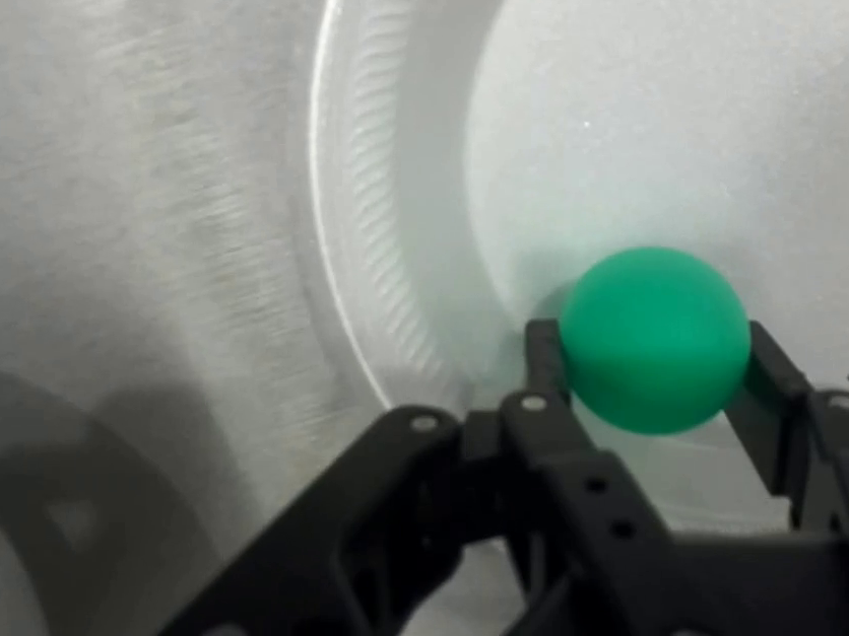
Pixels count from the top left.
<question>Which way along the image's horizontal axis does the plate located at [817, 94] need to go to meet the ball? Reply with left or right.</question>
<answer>Left</answer>
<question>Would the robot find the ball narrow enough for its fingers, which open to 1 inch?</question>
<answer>No</answer>
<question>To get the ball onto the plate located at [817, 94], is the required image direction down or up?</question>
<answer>Up</answer>
